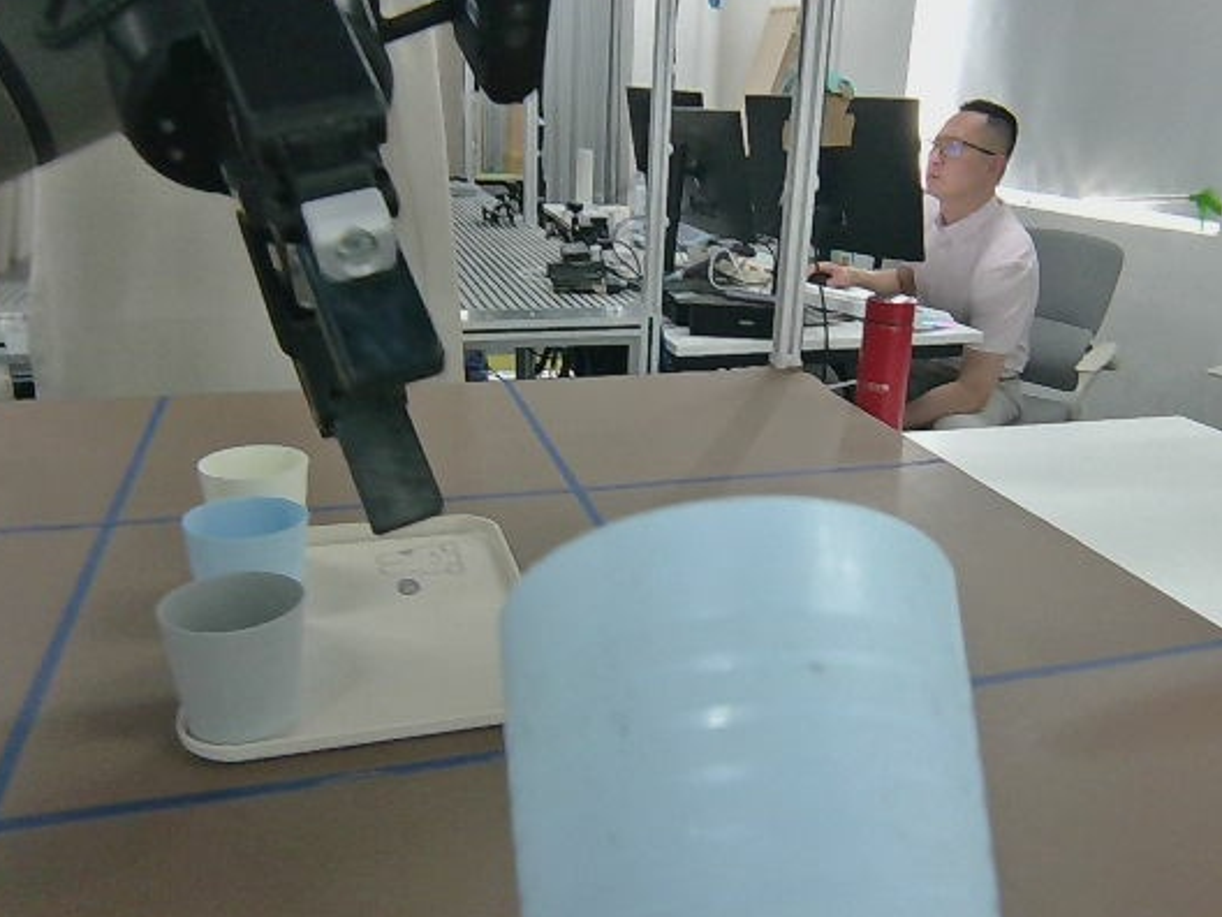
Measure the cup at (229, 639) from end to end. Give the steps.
Actual span ≈ 9.6 cm
Opposite edges: (229, 573), (229, 742)
Span in the image = 742 - 573 = 169 px
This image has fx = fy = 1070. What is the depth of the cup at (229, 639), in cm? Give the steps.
Distance from the camera = focal length × actual span / span in the image = 1070 × 9.6 / 169 = 60.8 cm
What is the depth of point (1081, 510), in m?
1.31
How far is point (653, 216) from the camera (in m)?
1.99
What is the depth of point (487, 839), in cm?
54.2
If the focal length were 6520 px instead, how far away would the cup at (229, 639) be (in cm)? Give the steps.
Distance from the camera = focal length × actual span / span in the image = 6520 × 9.6 / 169 = 370.4 cm
